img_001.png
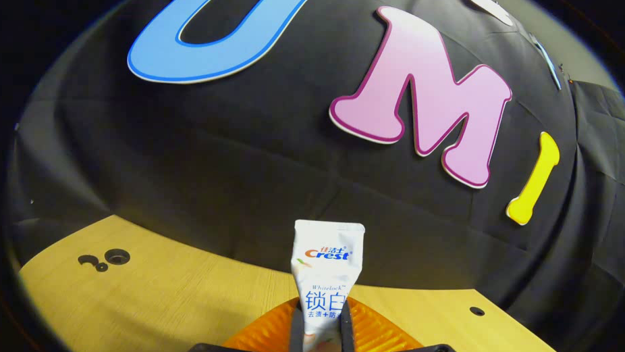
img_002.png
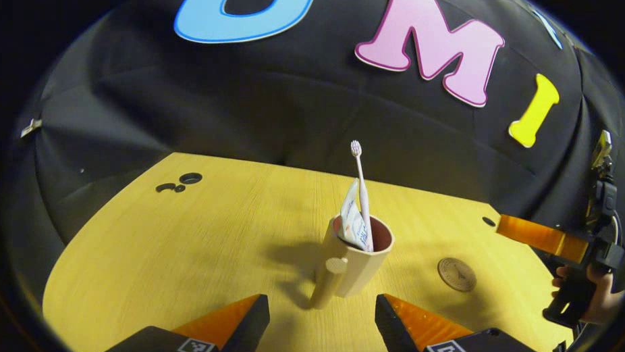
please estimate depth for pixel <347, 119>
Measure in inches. 17.7 in
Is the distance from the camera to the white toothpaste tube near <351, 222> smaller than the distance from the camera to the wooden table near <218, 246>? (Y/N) Y
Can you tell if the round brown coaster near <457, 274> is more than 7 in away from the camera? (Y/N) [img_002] Y
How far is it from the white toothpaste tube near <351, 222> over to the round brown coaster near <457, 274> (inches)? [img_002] 11.1 in
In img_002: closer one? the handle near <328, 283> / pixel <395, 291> The handle near <328, 283>
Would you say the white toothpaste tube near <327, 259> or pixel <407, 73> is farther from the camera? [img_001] Pixel <407, 73>
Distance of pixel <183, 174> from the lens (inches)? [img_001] 11.9 in
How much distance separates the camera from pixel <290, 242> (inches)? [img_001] 14.0 in
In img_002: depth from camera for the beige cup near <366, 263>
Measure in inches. 7.5 in
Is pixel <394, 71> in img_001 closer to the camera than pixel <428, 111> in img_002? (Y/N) Y
